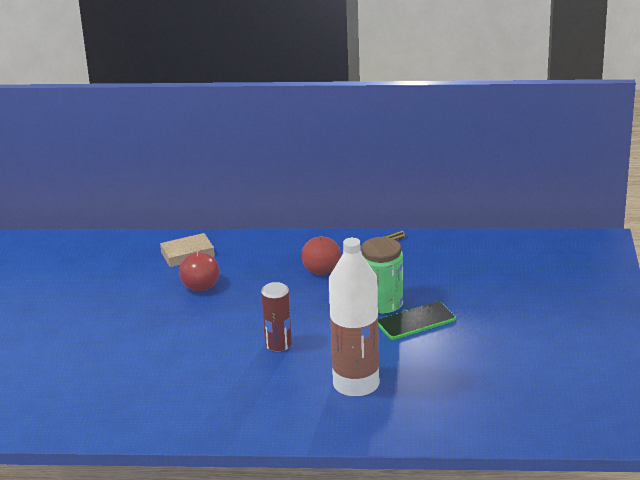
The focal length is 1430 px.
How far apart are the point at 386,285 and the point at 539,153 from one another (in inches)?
23.89

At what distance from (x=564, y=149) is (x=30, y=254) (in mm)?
1222

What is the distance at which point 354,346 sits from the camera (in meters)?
2.619

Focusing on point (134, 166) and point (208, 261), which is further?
point (134, 166)

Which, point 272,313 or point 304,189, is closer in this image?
point 272,313

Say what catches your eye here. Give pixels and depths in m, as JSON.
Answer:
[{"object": "jar", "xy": [386, 271], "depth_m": 2.850}, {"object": "box", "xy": [185, 248], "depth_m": 3.112}]

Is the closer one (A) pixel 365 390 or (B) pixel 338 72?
(A) pixel 365 390

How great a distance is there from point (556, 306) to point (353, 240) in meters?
0.563

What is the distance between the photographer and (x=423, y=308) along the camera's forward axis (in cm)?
290.6

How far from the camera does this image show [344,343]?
2.621 meters

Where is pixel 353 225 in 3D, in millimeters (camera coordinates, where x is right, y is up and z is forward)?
(79, 34, 3386)

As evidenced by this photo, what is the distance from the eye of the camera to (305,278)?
303.5 cm

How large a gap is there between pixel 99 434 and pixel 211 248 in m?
0.627

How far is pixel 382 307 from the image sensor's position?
289.3cm

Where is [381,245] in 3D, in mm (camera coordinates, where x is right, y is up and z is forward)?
(124, -11, 2873)

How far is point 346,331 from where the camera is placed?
102.56 inches

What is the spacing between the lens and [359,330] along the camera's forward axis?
260.2cm

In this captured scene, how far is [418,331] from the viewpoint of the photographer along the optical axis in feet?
9.335
